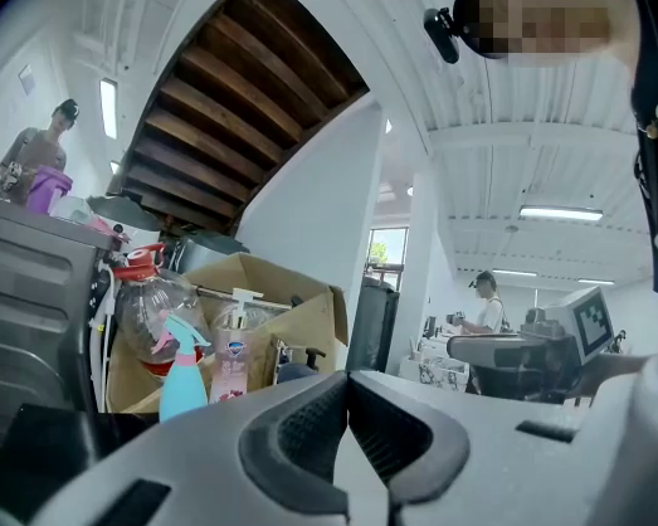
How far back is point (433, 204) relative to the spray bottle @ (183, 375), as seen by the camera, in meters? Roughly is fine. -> about 1.5 metres
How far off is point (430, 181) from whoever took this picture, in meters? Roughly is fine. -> about 1.7 metres
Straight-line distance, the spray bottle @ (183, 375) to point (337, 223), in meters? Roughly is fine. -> about 1.1 metres
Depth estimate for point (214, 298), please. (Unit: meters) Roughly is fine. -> about 0.6 metres
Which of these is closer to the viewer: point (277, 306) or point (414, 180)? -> point (277, 306)
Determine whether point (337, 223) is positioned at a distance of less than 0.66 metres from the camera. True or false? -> false
